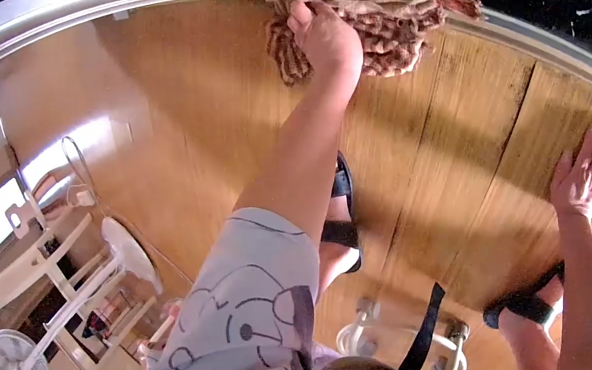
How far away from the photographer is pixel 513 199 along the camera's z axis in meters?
0.40

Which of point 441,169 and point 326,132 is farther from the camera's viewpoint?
point 441,169

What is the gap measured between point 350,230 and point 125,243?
120.6cm

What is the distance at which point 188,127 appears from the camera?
0.68m

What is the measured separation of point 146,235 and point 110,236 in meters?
0.37

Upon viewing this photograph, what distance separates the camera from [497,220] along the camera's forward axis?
428 mm

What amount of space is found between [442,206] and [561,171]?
20.8 centimetres

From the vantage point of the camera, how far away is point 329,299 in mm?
758

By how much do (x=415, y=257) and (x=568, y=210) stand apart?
0.31 metres

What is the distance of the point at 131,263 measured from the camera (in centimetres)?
136.2

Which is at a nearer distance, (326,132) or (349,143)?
(326,132)

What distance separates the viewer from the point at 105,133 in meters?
0.97

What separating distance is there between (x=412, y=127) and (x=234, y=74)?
0.33m

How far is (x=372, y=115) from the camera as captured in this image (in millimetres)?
455

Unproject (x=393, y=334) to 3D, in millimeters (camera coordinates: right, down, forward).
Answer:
(254, 401, 732)

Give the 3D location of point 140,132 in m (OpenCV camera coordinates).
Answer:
(-0.452, -0.157, 0.808)

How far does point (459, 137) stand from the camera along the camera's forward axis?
1.312ft

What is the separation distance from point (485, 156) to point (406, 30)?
0.702 feet

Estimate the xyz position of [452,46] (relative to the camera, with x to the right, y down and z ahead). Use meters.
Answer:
(0.194, -0.187, 0.338)

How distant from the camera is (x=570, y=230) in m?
0.30
